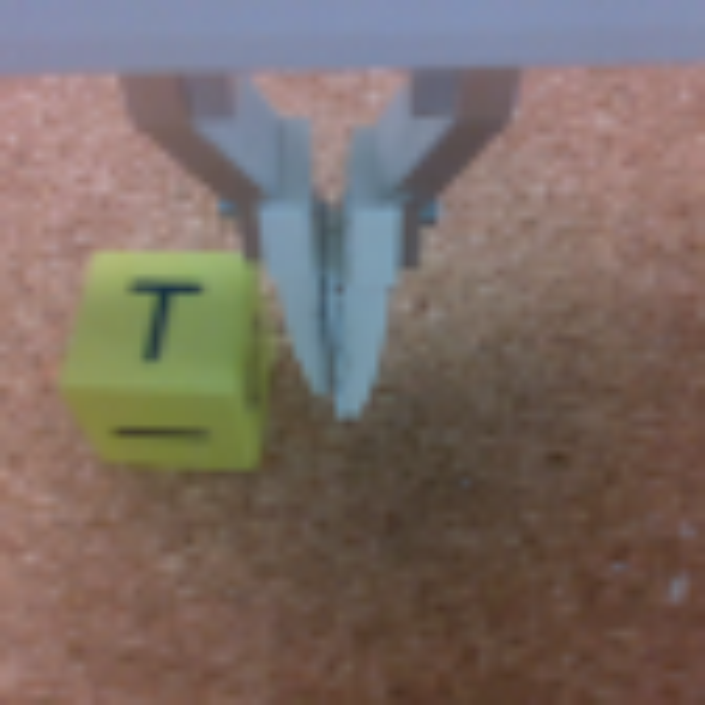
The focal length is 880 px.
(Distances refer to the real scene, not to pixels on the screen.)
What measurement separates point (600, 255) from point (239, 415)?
0.111 m

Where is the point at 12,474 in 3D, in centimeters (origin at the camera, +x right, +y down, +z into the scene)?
(-7.7, 2.7, 19.7)

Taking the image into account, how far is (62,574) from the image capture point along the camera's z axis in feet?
0.607

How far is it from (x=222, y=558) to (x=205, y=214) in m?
0.097

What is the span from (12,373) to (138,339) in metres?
0.060

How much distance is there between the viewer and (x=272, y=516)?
7.55 inches

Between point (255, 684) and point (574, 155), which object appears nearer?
point (255, 684)

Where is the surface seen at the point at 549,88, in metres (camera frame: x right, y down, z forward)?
(0.056, -0.080, 0.266)

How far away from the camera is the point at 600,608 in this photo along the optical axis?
18.3 cm

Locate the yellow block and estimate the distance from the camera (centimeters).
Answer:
(180, 348), 16.7 centimeters

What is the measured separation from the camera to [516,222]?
23.7 centimetres

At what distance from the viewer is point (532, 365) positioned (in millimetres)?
213

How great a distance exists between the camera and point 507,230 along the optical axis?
235 mm

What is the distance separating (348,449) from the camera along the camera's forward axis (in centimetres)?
20.1

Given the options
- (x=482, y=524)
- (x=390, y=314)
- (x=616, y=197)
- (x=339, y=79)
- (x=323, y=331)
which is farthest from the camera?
(x=339, y=79)

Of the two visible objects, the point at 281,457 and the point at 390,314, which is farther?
the point at 390,314

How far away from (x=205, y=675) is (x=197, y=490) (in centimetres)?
3.9

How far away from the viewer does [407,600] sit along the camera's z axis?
0.182 meters
